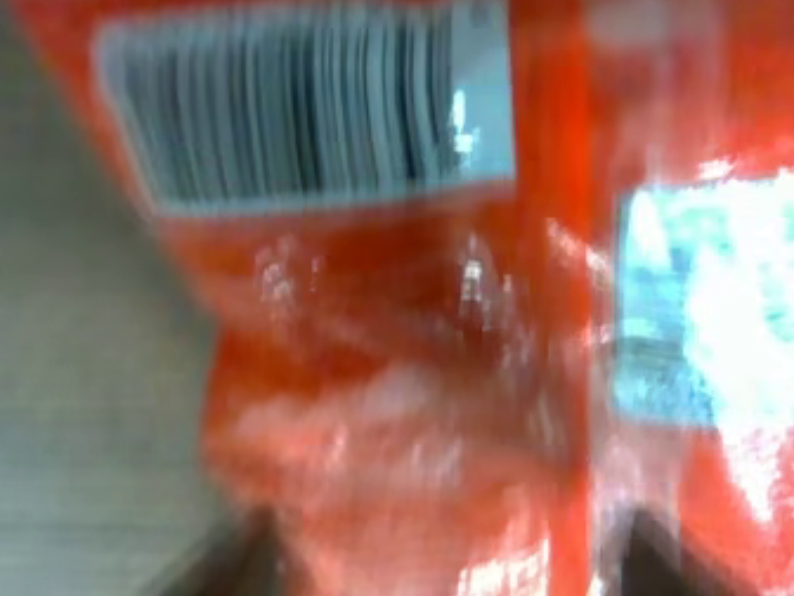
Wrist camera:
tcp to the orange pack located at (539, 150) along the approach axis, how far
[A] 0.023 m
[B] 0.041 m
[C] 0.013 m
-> A
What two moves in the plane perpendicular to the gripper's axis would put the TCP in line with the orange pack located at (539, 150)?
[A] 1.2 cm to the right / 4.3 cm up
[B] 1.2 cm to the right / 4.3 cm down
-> A
